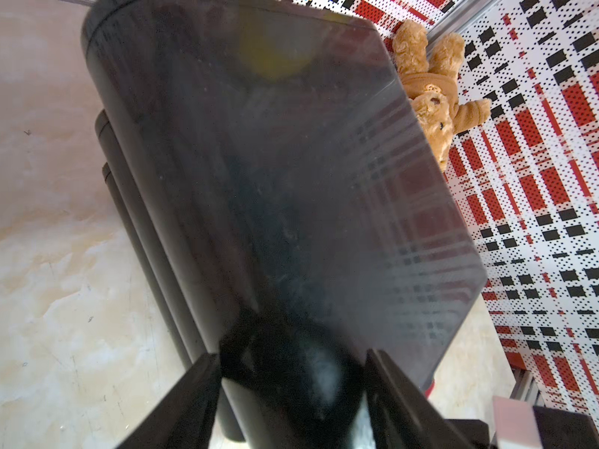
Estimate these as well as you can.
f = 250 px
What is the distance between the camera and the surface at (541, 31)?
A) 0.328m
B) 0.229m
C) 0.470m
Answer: C)
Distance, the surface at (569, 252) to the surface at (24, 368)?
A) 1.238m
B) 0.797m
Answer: B)
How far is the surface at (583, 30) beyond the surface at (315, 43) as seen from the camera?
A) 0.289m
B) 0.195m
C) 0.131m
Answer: A)
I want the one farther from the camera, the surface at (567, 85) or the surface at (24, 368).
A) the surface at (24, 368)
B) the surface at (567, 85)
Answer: B)
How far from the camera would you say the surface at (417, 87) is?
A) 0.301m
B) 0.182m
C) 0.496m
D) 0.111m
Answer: C)
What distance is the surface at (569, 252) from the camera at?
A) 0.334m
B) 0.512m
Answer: B)
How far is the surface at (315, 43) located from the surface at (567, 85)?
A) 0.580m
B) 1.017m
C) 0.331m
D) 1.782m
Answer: A)
